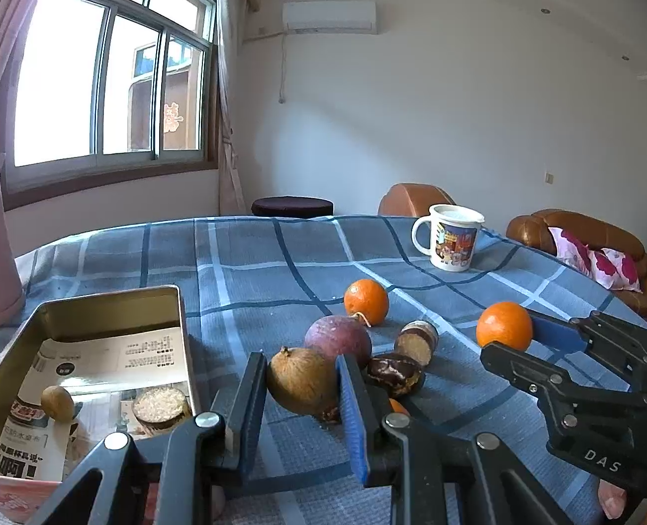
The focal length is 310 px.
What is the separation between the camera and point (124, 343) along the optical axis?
0.230 m

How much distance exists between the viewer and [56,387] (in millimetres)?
133

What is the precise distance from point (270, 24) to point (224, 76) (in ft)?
2.539

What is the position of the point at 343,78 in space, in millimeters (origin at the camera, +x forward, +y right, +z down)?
(2276, 203, -1581)

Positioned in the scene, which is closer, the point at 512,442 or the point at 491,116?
the point at 512,442

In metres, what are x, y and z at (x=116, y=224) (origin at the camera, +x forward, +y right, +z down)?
(1.286, -1.042, -0.211)

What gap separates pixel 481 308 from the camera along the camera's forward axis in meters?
0.361

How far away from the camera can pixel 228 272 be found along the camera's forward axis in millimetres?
385

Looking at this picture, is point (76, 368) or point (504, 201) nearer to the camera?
point (76, 368)

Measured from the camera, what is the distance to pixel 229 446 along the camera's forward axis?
66 millimetres

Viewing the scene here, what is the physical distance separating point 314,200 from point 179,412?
2377mm

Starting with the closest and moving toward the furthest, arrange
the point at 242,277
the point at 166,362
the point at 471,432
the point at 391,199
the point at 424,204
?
the point at 471,432 → the point at 166,362 → the point at 242,277 → the point at 424,204 → the point at 391,199

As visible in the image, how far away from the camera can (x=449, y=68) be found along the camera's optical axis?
2.106m

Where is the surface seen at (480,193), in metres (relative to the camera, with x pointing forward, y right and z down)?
(2.420, 1.401, -0.627)

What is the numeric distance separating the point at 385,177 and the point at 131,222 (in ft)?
6.491

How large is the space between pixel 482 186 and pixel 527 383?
273.1cm

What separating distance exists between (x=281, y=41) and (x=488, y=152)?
6.744ft

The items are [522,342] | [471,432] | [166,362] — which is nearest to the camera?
[522,342]

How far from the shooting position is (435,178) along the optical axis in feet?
8.035

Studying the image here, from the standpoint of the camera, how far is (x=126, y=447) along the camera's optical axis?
55 mm

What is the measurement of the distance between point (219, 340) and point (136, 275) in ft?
0.635

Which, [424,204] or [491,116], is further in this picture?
[491,116]

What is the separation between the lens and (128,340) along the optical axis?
0.770 ft
